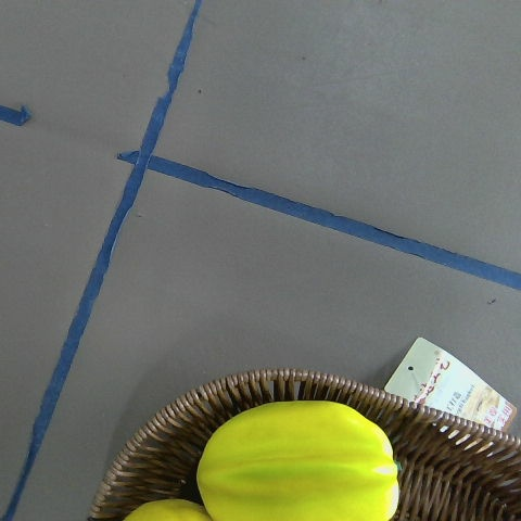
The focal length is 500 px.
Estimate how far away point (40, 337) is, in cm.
33.7
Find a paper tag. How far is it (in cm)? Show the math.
Pixel: (431, 377)
Edge pixels: (402, 362), (510, 423)
Size in pixels = sqrt((510 - 402)^2 + (423 - 362)^2) = 124 px
Physical size ≈ 7.2 cm
Distance = focal length * physical size / size in pixels = 500 * 7.2 / 124 = 29.0 cm
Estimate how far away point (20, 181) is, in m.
0.350
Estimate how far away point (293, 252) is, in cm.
32.8
